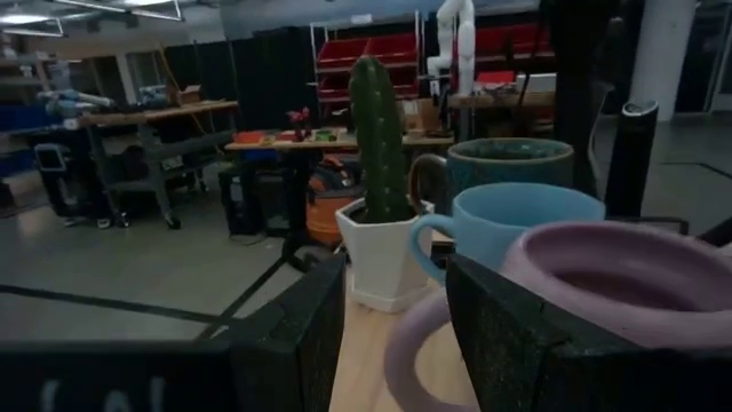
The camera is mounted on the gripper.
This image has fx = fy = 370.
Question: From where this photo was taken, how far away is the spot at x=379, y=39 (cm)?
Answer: around 371 cm

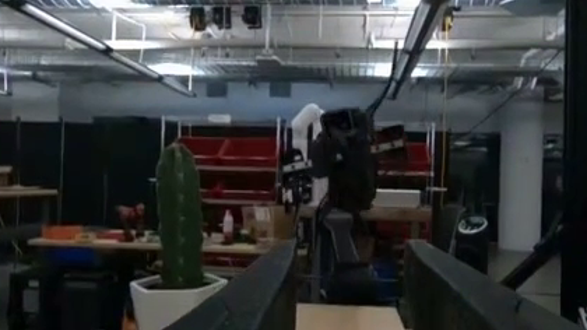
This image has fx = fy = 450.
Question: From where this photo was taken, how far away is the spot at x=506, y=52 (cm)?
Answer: around 479 cm

